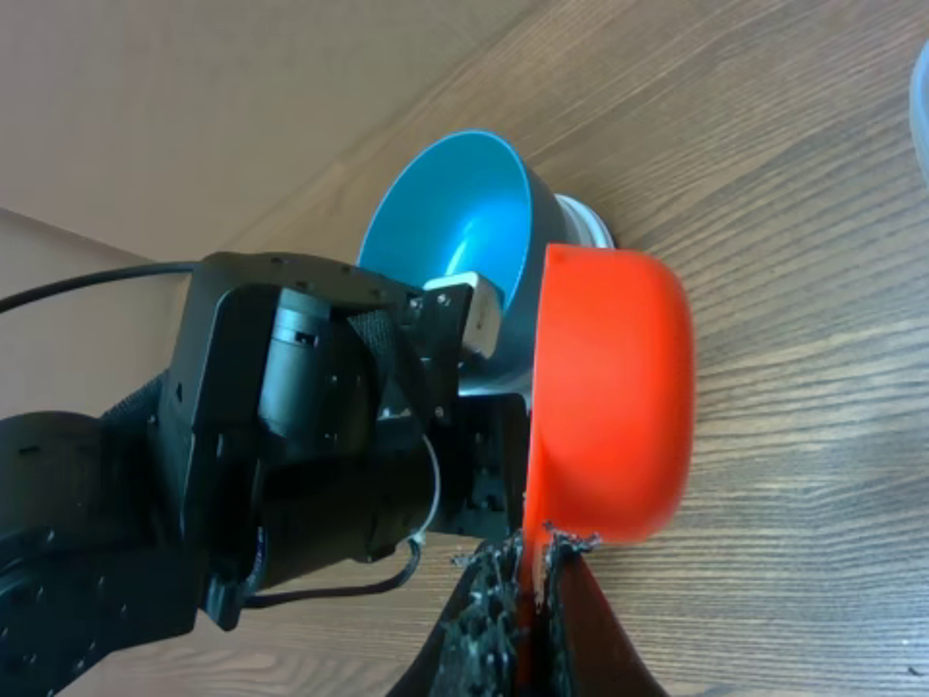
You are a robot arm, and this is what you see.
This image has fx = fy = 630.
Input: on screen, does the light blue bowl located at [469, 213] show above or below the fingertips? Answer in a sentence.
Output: The light blue bowl located at [469, 213] appears above the fingertips in the photo.
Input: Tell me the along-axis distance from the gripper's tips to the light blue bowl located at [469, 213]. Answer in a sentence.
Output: Along the gripper's pointing direction, the light blue bowl located at [469, 213] lies ahead of the fingertips by 15.0 in.
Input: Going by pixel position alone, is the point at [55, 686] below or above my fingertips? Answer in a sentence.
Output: The point at [55, 686] appears below the fingertips in the picture.
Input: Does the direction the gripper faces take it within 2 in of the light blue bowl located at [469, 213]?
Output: no
